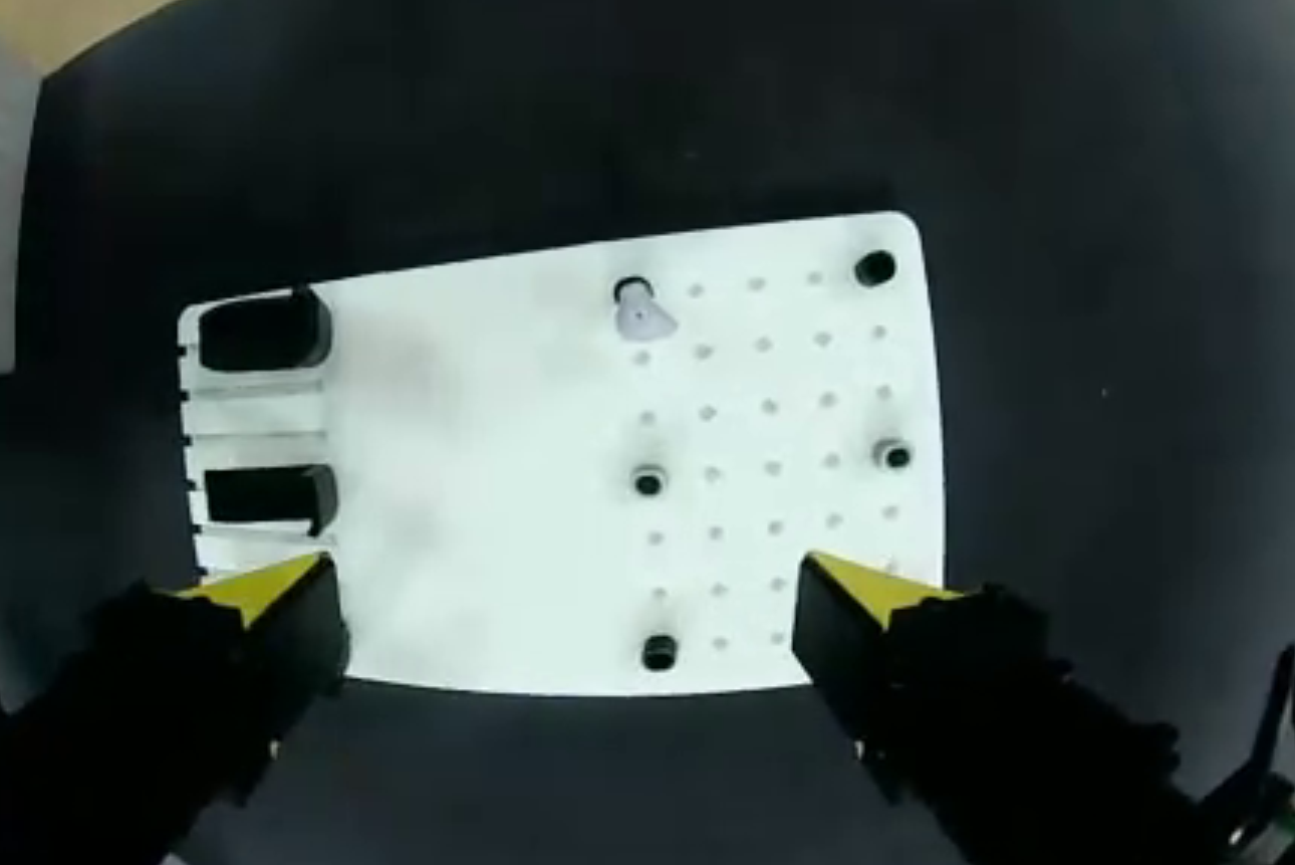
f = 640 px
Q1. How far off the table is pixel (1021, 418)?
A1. 0.0 cm.

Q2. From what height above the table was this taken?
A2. 21.1 cm.

